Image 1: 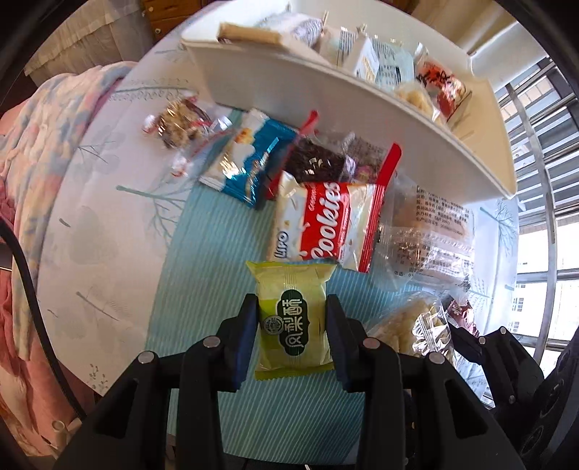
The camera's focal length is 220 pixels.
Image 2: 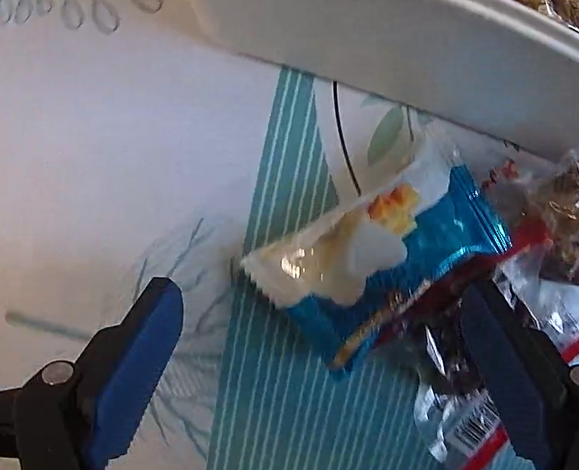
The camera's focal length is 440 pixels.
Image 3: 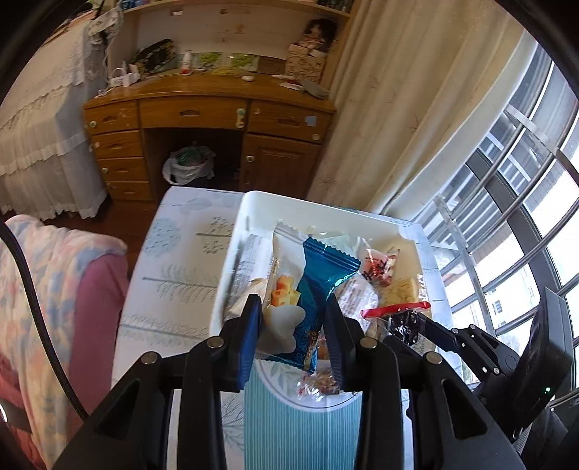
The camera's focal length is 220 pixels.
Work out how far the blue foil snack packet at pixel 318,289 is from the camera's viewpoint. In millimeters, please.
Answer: Its depth is about 109 millimetres.
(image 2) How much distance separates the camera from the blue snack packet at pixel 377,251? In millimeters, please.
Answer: Depth: 132 millimetres.
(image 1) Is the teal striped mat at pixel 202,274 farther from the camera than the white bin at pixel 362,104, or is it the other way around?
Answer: The more distant is the teal striped mat.
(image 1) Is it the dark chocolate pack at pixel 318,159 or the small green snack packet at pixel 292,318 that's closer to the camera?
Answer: The small green snack packet sits closer.
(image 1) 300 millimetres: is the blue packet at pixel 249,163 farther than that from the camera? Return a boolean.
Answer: false
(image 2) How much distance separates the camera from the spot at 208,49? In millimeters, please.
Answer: Somewhere near 145 millimetres.
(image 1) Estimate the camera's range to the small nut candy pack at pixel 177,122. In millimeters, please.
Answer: The small nut candy pack at pixel 177,122 sits about 155 millimetres away.
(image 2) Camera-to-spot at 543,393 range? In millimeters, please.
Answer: It's 70 millimetres away.
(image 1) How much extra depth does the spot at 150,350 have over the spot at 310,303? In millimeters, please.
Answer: Roughly 32 millimetres farther from the camera.
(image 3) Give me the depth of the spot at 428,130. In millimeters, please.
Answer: 324 millimetres.
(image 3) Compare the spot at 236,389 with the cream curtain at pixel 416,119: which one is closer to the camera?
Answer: That's the spot at 236,389.
